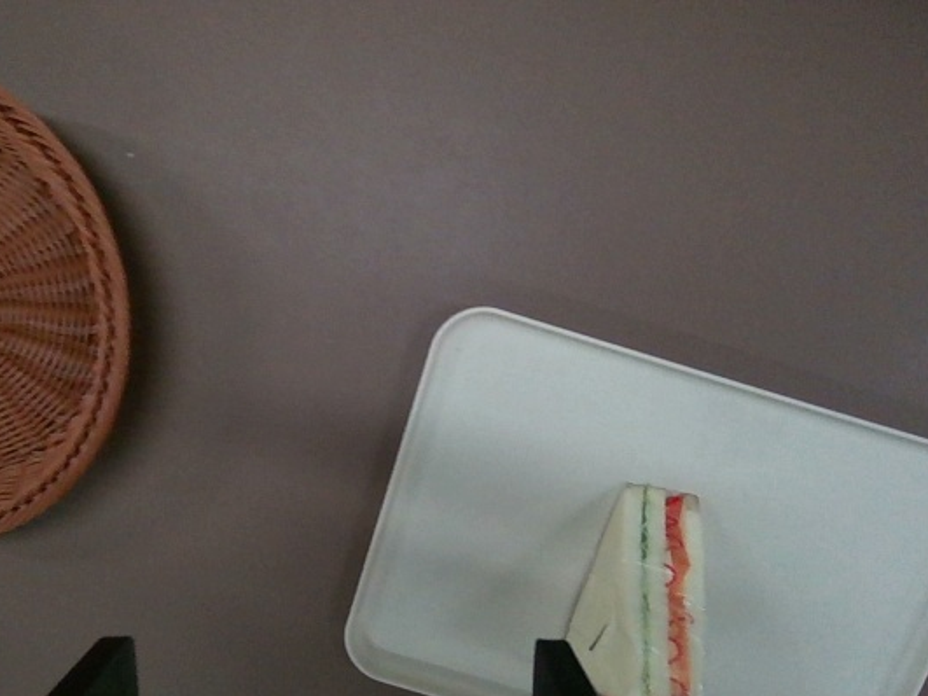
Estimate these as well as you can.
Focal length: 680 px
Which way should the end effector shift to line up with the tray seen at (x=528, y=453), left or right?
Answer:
right
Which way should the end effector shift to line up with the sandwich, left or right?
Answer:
right
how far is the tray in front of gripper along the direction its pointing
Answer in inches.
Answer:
11.3 in
